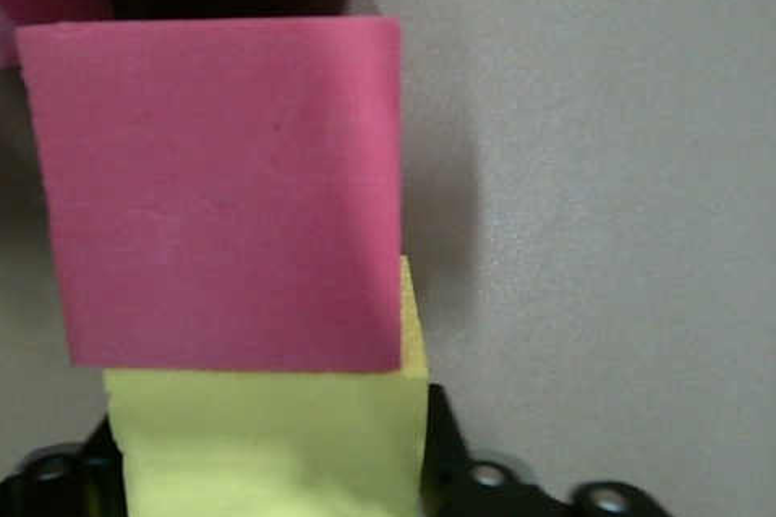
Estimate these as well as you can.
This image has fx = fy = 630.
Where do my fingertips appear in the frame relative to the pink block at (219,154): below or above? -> below
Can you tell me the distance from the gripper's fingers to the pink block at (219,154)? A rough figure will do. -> 10 centimetres
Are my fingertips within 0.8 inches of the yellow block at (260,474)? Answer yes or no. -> no
